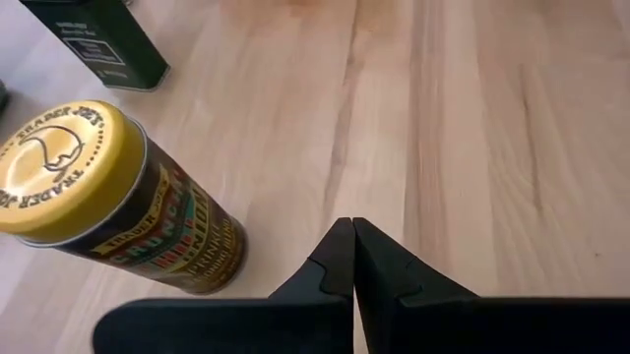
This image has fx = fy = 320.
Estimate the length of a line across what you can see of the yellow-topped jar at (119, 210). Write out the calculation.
Physical span ≈ 5.0 cm
Edge pixels: (104, 262), (144, 129)
Apparent span = √((144 − 104)² + (262 − 129)²) = 139 px
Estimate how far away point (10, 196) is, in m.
0.09
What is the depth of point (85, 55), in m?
0.25
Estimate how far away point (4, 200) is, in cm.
9.1
